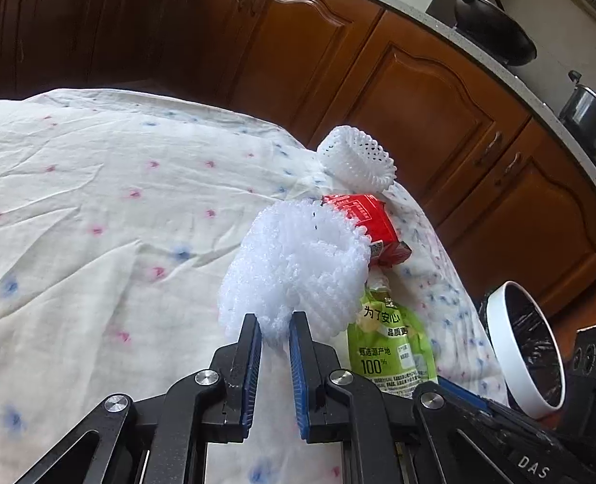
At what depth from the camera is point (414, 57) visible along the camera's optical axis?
0.596 m

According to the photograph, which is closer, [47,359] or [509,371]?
[47,359]

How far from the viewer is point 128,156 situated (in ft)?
0.666

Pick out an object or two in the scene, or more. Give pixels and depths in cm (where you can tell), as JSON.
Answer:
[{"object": "white foam fruit net", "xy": [296, 267]}, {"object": "black liner", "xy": [528, 349]}, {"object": "cloth-covered table", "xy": [69, 219], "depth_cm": 14.7}]

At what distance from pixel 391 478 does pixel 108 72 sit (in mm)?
1437

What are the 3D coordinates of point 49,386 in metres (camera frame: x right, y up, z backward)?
(-0.114, -0.068, -0.090)

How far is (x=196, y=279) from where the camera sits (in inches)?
6.64

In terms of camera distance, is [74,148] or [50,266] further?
[74,148]

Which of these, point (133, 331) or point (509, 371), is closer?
point (133, 331)

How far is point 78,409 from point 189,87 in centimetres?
126.6

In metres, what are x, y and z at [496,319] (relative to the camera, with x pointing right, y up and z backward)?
(0.231, -0.086, -0.281)

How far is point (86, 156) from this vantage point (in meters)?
0.183

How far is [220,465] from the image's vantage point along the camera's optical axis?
0.108 meters

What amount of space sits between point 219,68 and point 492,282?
1.141 meters

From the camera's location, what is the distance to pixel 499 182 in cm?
59.9

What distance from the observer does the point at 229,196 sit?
22.6 centimetres

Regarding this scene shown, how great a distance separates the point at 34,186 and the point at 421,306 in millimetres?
327

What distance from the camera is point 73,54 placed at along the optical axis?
740 mm
